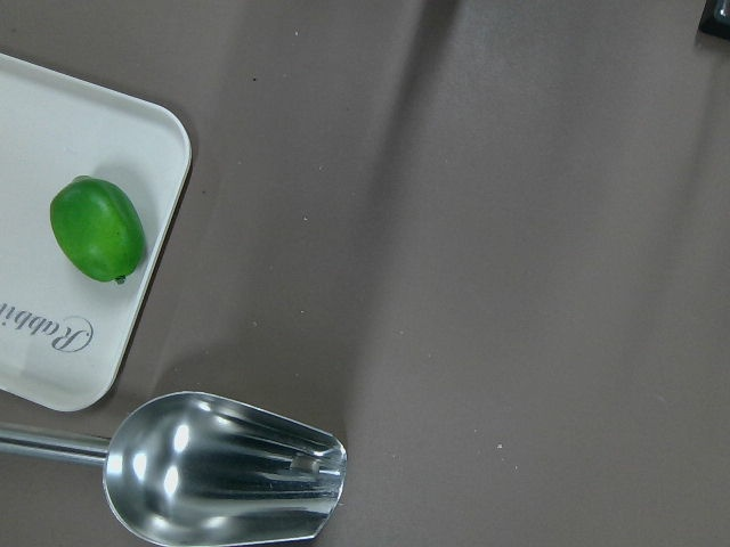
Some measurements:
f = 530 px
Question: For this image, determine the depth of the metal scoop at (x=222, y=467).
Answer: roughly 13.6 in

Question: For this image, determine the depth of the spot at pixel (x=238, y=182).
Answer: roughly 14.5 in

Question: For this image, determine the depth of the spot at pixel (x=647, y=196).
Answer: roughly 13.8 in

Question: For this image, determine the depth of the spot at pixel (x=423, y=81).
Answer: roughly 14.3 in

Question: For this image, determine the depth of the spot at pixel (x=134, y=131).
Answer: roughly 14.7 in

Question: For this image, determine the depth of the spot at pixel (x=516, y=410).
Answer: roughly 13.9 in

